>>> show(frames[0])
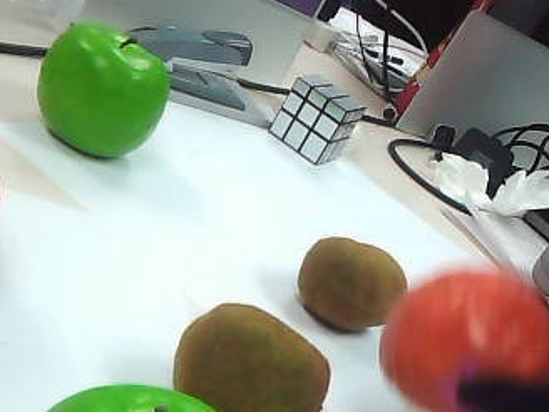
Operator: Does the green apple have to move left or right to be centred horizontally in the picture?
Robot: right
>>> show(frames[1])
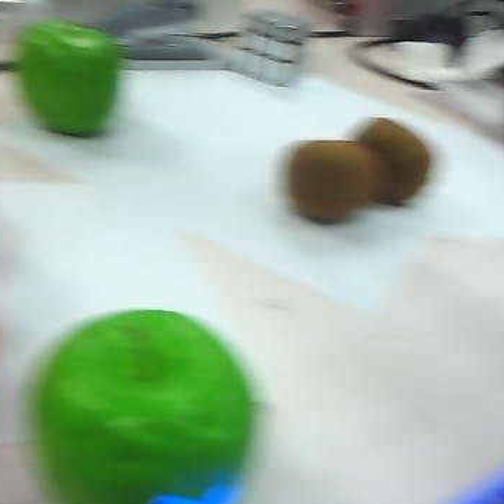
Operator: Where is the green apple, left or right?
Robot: left
